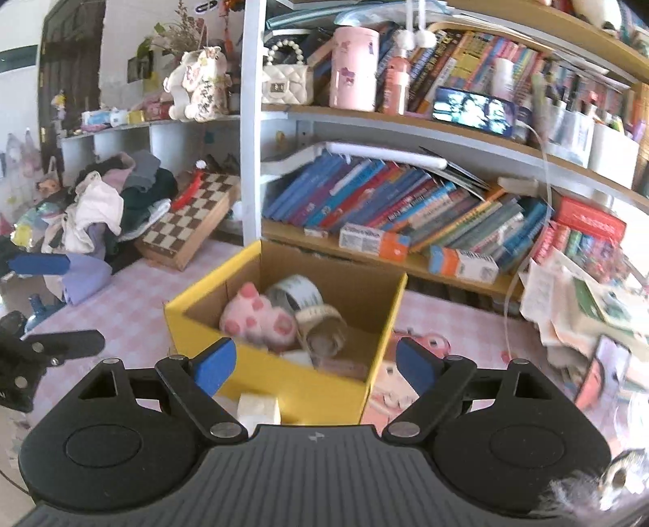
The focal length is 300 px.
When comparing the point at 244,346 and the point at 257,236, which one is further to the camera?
the point at 257,236

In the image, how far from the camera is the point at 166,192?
73.0cm

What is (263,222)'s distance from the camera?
739 mm

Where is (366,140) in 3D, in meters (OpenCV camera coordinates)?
(0.137, -0.340, 0.736)

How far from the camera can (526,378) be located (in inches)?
2.72

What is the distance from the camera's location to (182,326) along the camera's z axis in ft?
1.005

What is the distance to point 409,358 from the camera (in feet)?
0.391

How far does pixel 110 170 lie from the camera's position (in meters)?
0.646

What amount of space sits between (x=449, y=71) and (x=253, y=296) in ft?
1.777

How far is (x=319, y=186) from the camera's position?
0.666 m

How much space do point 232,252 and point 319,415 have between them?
485 millimetres

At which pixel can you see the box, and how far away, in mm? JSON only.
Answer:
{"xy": [325, 397], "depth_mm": 264}

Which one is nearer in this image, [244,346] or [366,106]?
[244,346]

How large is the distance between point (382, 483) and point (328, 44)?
2.166 ft

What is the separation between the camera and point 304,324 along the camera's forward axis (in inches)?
14.73

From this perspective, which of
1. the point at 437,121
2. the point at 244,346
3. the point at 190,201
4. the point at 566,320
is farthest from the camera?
the point at 190,201

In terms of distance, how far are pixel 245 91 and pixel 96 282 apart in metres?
0.488

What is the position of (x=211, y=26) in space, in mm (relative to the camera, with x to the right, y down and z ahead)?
(-320, -765, 680)
